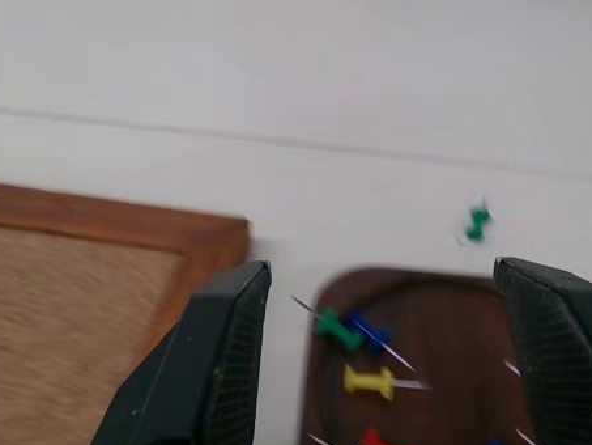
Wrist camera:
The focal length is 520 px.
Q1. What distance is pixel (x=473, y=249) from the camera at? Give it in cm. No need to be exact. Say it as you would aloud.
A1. Twenty centimetres.

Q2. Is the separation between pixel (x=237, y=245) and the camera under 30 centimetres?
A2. Yes.

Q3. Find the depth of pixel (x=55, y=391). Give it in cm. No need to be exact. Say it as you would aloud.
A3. Fourteen centimetres.

